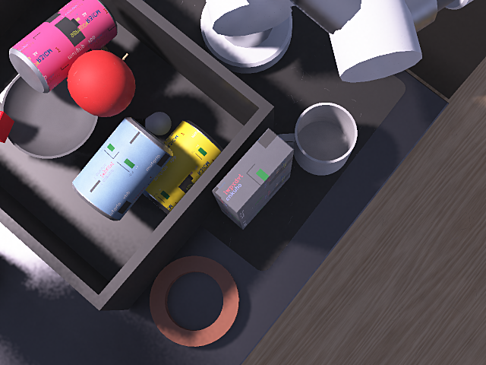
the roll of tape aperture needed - 11.5 cm
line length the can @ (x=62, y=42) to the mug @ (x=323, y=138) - 36.3 cm
